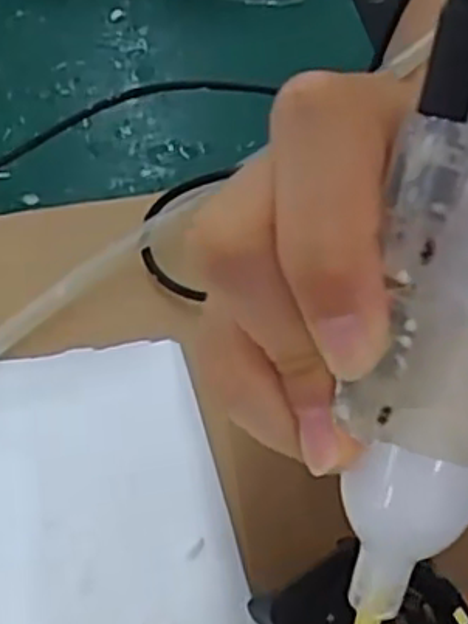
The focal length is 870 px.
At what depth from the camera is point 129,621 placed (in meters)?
0.209

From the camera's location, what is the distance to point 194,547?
214 mm

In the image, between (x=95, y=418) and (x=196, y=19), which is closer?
(x=95, y=418)

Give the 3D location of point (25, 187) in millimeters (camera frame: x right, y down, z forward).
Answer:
(-69, -43, 300)

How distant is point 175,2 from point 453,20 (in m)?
0.257

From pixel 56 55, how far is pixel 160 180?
8.0 cm

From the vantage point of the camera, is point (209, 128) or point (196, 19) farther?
point (196, 19)

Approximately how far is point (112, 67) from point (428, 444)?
0.786ft

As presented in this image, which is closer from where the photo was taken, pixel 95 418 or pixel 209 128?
pixel 95 418

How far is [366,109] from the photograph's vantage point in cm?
13.4

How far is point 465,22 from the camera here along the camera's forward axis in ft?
0.422

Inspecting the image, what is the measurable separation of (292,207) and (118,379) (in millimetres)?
121

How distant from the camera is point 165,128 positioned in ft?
1.038

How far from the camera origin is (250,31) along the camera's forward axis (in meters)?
0.352

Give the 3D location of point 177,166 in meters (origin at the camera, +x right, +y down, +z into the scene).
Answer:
(-0.019, -0.051, 0.306)

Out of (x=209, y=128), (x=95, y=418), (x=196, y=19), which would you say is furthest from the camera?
(x=196, y=19)

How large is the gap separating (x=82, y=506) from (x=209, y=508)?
0.106 ft

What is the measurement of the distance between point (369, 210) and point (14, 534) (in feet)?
0.447

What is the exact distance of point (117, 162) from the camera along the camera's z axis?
30.7 cm

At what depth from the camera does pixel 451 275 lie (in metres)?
0.139

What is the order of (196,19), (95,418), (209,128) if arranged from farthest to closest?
(196,19) → (209,128) → (95,418)

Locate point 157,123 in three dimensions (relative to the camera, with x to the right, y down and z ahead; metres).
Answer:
(-0.028, -0.069, 0.318)

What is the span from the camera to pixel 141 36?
35.0cm
